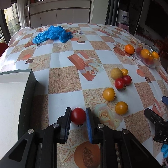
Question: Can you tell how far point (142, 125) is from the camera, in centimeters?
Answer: 11.6

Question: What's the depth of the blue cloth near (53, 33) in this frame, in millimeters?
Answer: 240

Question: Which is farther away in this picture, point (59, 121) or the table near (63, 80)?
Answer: table near (63, 80)

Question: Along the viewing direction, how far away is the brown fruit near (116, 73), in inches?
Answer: 6.2

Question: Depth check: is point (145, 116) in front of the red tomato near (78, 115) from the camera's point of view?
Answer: No.

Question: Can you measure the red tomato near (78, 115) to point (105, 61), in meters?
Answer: 0.161

